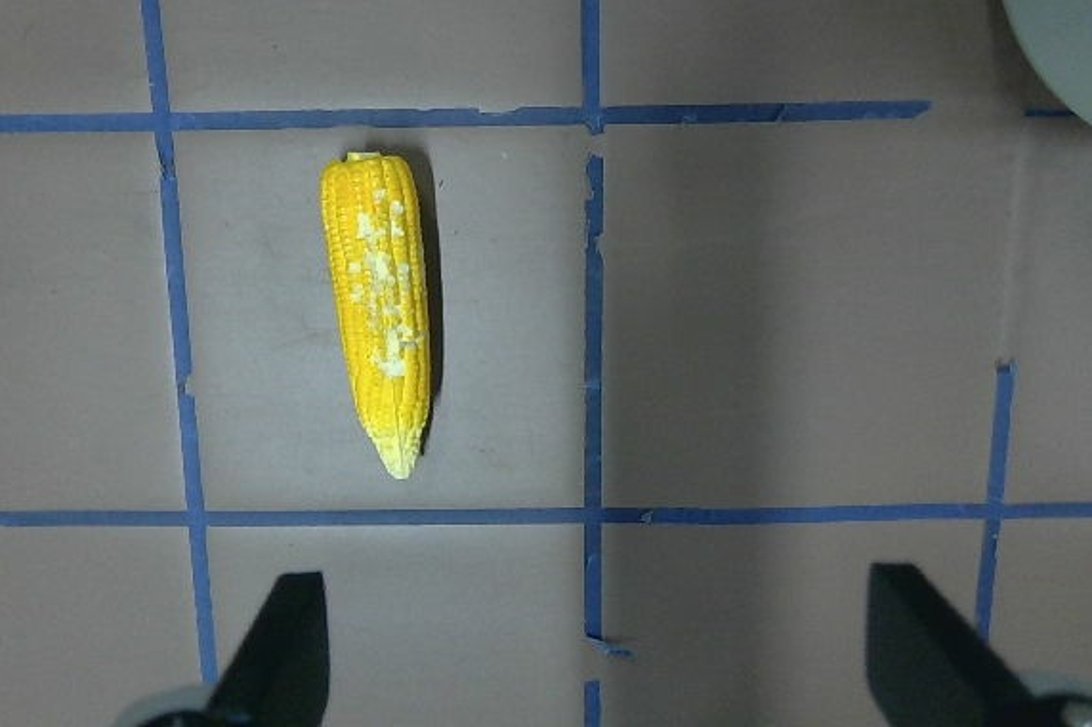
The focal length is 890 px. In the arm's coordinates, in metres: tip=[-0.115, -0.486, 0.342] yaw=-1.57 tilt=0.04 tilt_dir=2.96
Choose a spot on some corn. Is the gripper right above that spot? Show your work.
Corn: at (369, 201)
Spot straight below the gripper: (550, 282)
Offset right in the image ≈ -0.092 m
Offset up in the image ≈ 0.052 m
Image right, in the arm's axes = (cos(yaw), sin(yaw)) = (cos(-1.57), sin(-1.57)) = (0.001, -1.000)
Image up, in the arm's axes = (-sin(yaw), cos(yaw)) = (1.000, 0.001)
Move = offset right * image right + offset up * image up = -0.092 * (0.001, -1.000) + 0.052 * (1.000, 0.001) = (0.052, 0.092) m
New position = tip + move = (-0.115, -0.486) + (0.052, 0.092) = (-0.063, -0.394) m
Length of the move = sqrt(0.052^2 + 0.092^2) = 0.106 m
Lined up (within 0.02 m)? 0.106 >= 0.02, so no
